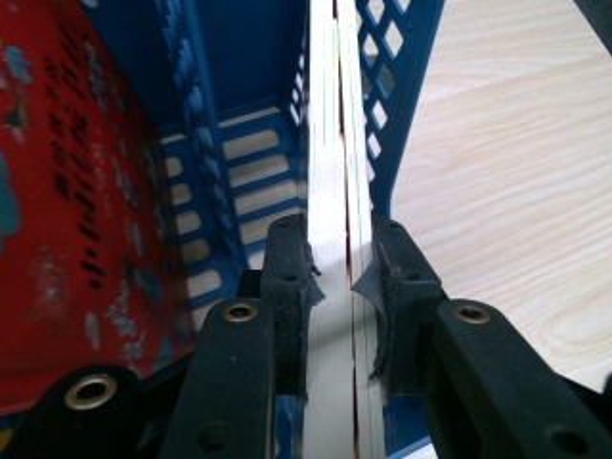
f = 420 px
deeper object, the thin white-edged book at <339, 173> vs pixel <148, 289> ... pixel <148, 289>
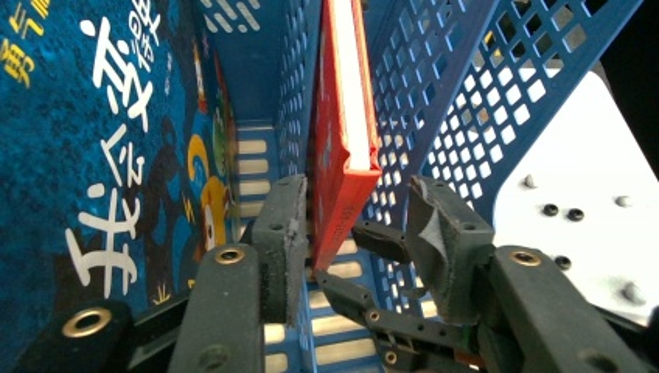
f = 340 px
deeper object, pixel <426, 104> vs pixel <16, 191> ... pixel <426, 104>
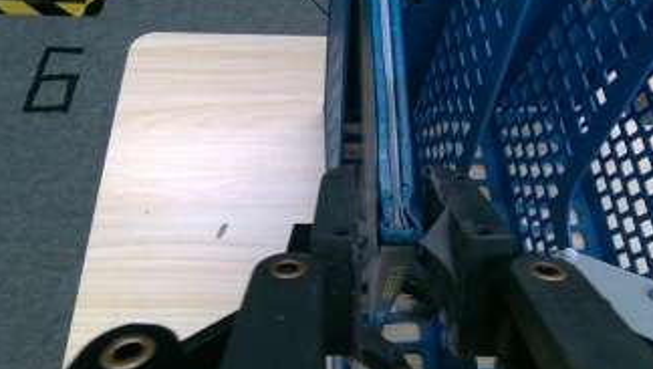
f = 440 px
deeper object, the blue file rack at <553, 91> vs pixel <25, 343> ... pixel <25, 343>
